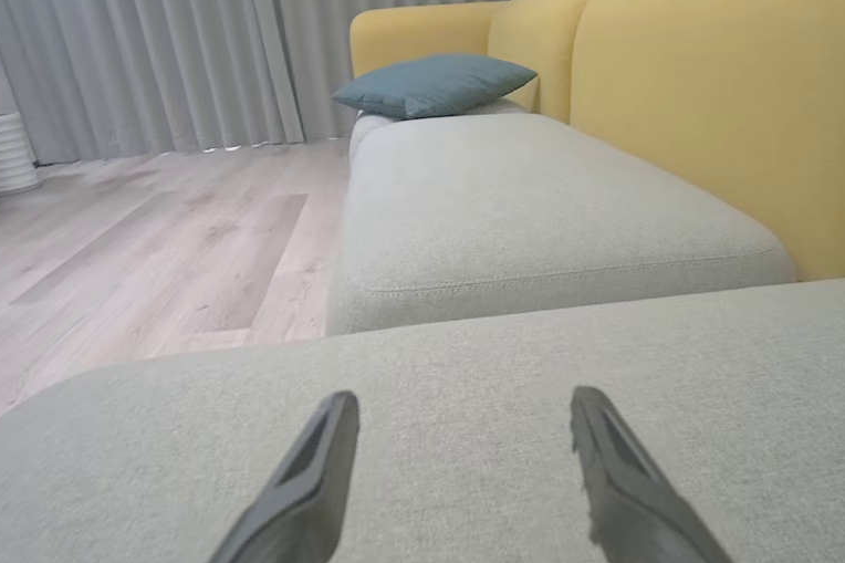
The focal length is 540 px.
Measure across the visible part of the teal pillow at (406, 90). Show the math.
Actual size ~ 62.0 cm
Edge pixels: (338, 102), (530, 70)
Size in pixels = sqrt((530 - 338)**2 + (102 - 70)**2) = 195 px
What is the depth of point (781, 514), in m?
0.23
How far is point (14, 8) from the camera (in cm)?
289.7
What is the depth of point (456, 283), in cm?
59.3
